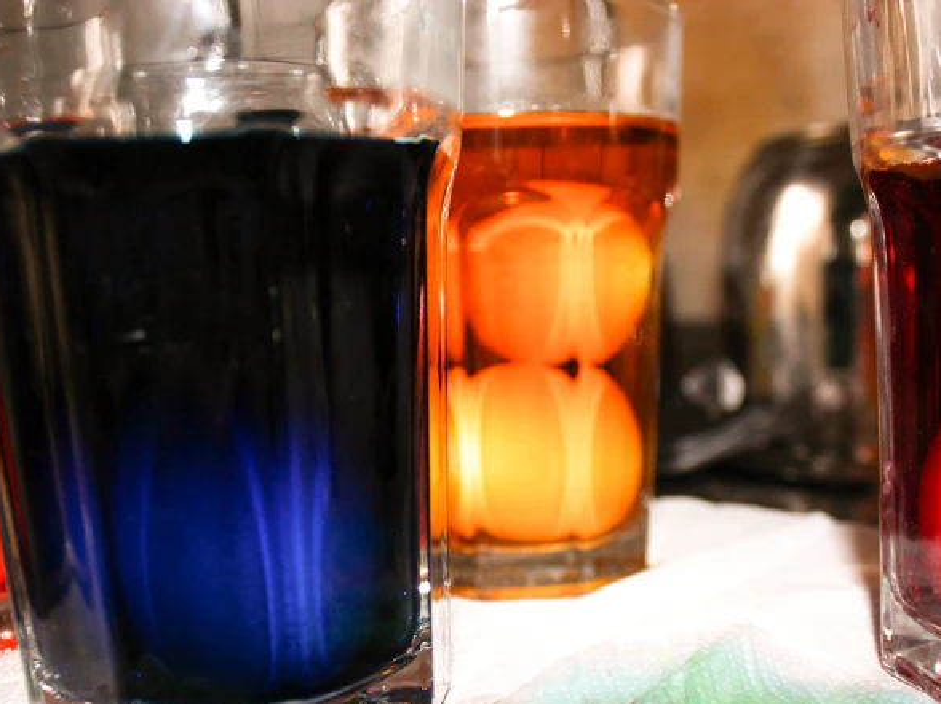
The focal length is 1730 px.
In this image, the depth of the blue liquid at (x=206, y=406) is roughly 12.0 inches.
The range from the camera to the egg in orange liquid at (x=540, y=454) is 16.4 inches.
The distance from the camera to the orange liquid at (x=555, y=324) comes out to 16.3 inches.
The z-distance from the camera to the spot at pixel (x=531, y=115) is 16.0 inches.
